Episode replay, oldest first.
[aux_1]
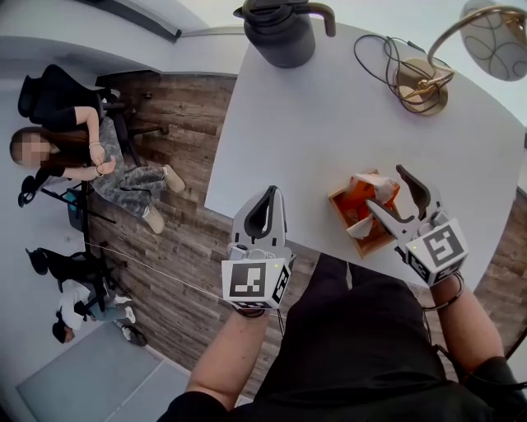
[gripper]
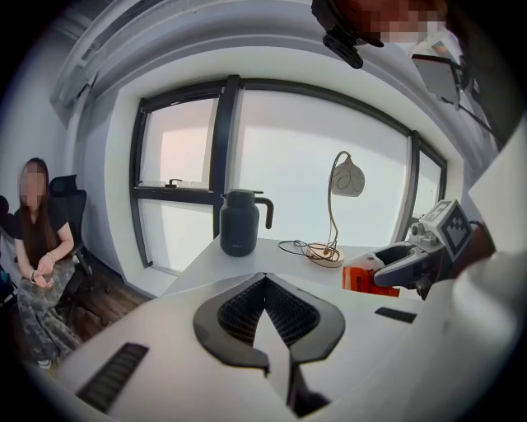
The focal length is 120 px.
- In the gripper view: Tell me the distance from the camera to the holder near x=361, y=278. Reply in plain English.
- Seen from the camera, the holder near x=361, y=278 lies at a depth of 148 millimetres.
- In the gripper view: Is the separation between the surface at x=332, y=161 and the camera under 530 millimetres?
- No
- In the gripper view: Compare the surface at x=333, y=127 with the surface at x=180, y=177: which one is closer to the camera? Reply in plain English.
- Of the surface at x=180, y=177 and the surface at x=333, y=127, the one nearer the lens is the surface at x=333, y=127.
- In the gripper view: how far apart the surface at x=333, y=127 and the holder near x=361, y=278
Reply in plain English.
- In the real scene, the surface at x=333, y=127 and the holder near x=361, y=278 are separated by 1008 millimetres, point to point.
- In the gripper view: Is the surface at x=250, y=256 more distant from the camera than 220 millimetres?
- Yes
